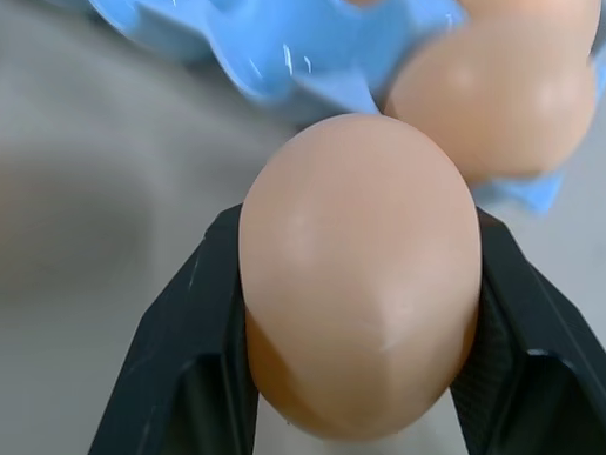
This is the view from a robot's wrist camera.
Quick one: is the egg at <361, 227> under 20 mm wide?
no
